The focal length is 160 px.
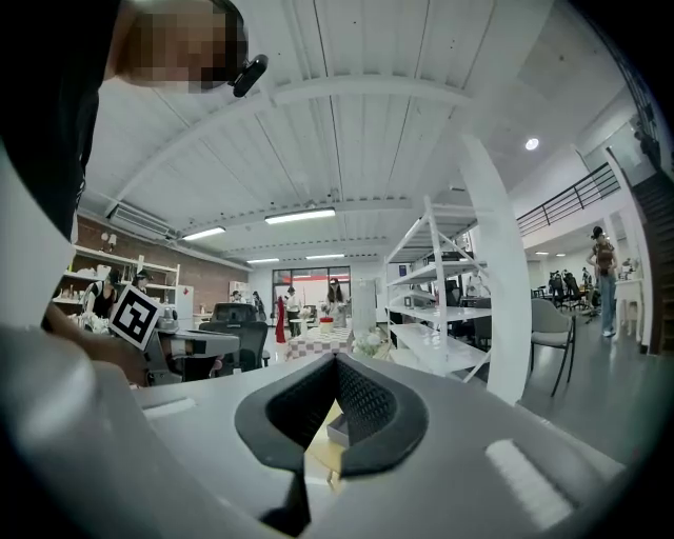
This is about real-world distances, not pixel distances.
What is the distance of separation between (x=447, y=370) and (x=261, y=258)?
4.924 meters

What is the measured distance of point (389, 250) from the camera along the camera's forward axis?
480.0cm

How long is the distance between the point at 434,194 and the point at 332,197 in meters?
1.619

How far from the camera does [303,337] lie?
5.583 feet

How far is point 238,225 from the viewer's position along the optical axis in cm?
289.5

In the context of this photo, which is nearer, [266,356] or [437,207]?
[437,207]

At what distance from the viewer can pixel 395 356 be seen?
8.030 feet

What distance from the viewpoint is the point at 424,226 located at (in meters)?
1.398

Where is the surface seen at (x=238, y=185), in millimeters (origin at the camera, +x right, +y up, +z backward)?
(-1481, 1341, -2004)

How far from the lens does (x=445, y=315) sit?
39.10 inches

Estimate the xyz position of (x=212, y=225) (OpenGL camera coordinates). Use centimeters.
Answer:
(-278.4, 108.8, -295.6)

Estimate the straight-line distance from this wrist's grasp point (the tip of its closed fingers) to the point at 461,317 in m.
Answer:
1.319

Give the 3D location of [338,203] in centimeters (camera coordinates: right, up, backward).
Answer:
(3.9, 125.6, -268.7)

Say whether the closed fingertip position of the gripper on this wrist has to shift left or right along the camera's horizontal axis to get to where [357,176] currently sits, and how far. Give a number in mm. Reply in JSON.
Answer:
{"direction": "right", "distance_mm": 310}

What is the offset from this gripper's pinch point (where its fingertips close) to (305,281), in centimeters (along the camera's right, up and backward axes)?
(-92.5, -17.6, -469.7)

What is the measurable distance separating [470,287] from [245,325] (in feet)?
15.253

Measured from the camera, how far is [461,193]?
418.5 cm

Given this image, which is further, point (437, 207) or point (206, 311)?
point (206, 311)

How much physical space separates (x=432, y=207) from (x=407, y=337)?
1.694 m

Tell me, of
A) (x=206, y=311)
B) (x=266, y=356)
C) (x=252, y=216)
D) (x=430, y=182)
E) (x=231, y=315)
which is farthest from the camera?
(x=206, y=311)

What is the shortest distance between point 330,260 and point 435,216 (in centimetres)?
386.6

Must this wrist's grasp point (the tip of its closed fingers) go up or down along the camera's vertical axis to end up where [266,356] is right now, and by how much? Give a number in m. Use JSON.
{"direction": "down", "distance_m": 0.744}

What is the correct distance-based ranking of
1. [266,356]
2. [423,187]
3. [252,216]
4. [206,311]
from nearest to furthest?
1. [266,356]
2. [423,187]
3. [252,216]
4. [206,311]

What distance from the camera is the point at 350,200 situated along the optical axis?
2655mm

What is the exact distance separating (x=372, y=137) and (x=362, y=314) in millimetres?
5092

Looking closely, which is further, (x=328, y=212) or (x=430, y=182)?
(x=328, y=212)

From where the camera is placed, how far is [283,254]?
458.2cm
